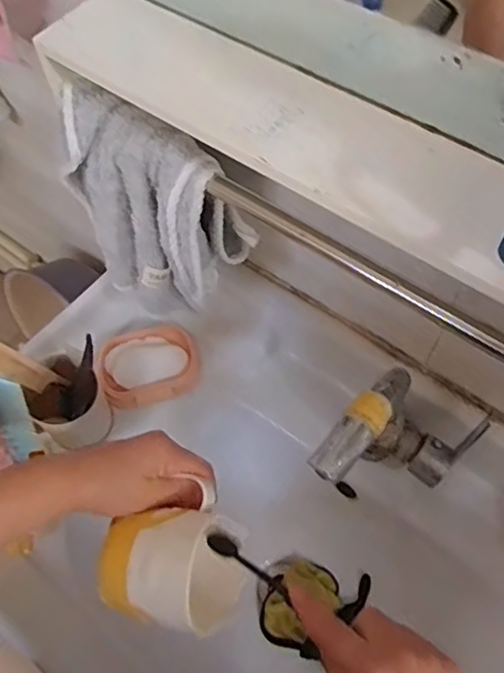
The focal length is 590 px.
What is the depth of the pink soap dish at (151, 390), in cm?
75.2
